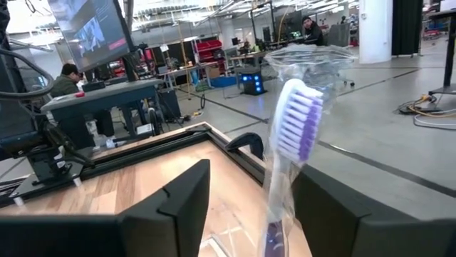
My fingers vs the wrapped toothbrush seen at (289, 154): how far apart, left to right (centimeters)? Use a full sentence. The side offset from the fingertips to the wrapped toothbrush seen at (289, 154) works out to 1.4 centimeters to the right.
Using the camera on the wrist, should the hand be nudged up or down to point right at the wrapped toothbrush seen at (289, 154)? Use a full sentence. In the camera picture, the vertical way to aim at the wrapped toothbrush seen at (289, 154) is up.
